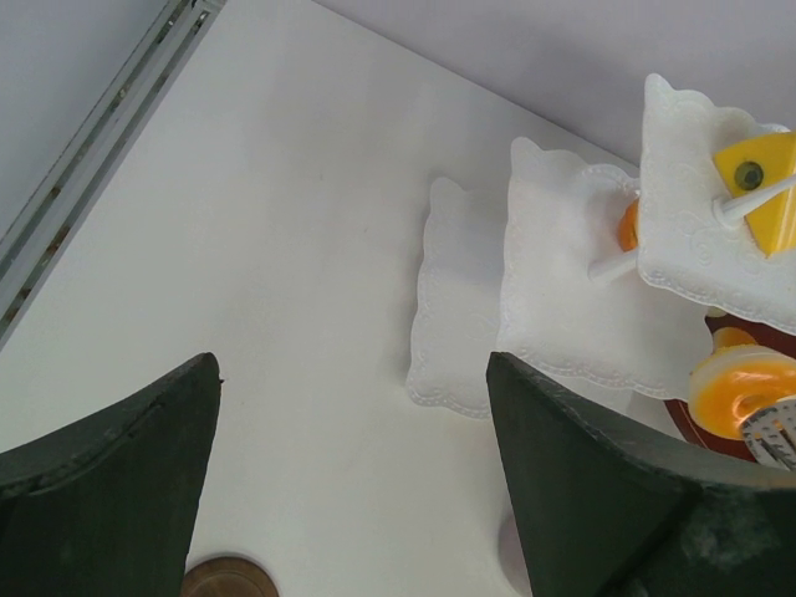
Considering only horizontal position, should the orange pastry near x=746, y=378 be moved right or left to be centred in the frame?
=> left
The yellow pastry near x=761, y=161 is the goal: which vertical direction on screen gets the orange pastry near x=746, y=378 there?
=> up
Should the robot move its gripper left or right to get away from the yellow pastry near x=761, y=161?
=> left
